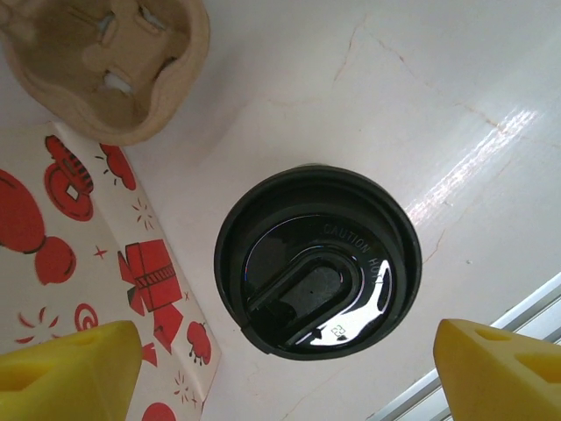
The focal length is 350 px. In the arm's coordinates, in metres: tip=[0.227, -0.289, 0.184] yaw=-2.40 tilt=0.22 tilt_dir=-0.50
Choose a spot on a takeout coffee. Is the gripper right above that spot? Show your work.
Takeout coffee: pixel (317, 258)
Going straight down, the gripper lands at: (293, 273)
Error right in the image ~ 0.008 m
Error up in the image ~ 0.006 m
Image right, in the arm's axes = (cos(yaw), sin(yaw)) = (cos(-2.40), sin(-2.40)) = (-0.737, -0.675)
Image up, in the arm's axes = (-sin(yaw), cos(yaw)) = (0.675, -0.737)
Move = error right * image right + error up * image up = 0.008 * (-0.737, -0.675) + 0.006 * (0.675, -0.737) = (-0.002, -0.010) m
Goal = tip + move = (0.227, -0.289) + (-0.002, -0.010) = (0.225, -0.299) m
Distance to move = sqrt((-0.002)**2 + (-0.010)**2) = 0.010 m
Lined up (within 0.02 m)? 0.010 < 0.02, so yes
